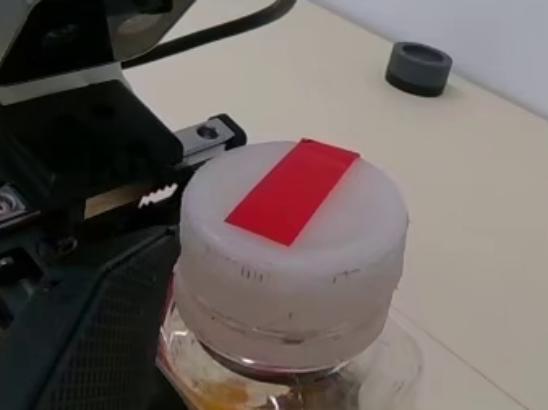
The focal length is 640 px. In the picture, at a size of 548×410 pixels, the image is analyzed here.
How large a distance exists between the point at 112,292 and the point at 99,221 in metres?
0.077

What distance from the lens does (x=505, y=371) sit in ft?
1.148

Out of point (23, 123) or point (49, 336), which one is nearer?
point (49, 336)

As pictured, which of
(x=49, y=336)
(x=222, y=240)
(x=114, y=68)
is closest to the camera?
(x=49, y=336)

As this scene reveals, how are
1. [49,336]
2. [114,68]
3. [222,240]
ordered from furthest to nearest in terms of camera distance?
1. [114,68]
2. [222,240]
3. [49,336]

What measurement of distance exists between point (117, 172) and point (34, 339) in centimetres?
8.2

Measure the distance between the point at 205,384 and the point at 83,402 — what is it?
6.4cm

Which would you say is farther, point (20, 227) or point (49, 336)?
point (20, 227)

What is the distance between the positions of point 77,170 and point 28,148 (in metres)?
0.012

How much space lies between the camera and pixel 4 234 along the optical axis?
141mm

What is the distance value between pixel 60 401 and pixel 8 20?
0.247ft

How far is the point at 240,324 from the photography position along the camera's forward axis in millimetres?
114

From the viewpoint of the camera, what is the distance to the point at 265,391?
0.123 metres

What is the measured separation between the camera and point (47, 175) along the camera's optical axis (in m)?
0.142

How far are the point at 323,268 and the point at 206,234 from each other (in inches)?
0.90

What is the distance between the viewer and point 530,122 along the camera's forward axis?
0.658m

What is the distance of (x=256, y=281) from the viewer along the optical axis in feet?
0.351

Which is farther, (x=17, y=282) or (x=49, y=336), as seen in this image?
(x=17, y=282)

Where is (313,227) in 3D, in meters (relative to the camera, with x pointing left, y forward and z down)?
(-0.007, 0.112, 0.004)

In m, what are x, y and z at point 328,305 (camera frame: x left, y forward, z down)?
(-0.009, 0.108, 0.017)

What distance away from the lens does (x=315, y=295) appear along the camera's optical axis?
0.348 ft

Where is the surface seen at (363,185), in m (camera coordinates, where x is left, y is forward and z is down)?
(-0.018, 0.125, -0.004)

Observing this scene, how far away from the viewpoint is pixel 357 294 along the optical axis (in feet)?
0.358
